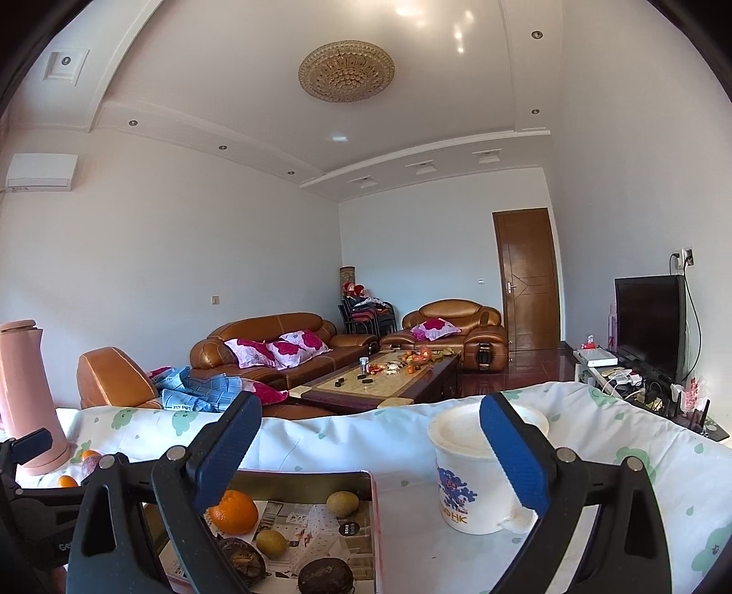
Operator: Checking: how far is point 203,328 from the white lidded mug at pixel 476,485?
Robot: Roughly 2.96 meters in a straight line.
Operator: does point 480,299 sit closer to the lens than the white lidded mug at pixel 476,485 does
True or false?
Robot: false
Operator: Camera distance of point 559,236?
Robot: Close to 3.28 meters.
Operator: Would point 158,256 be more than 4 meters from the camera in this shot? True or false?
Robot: false
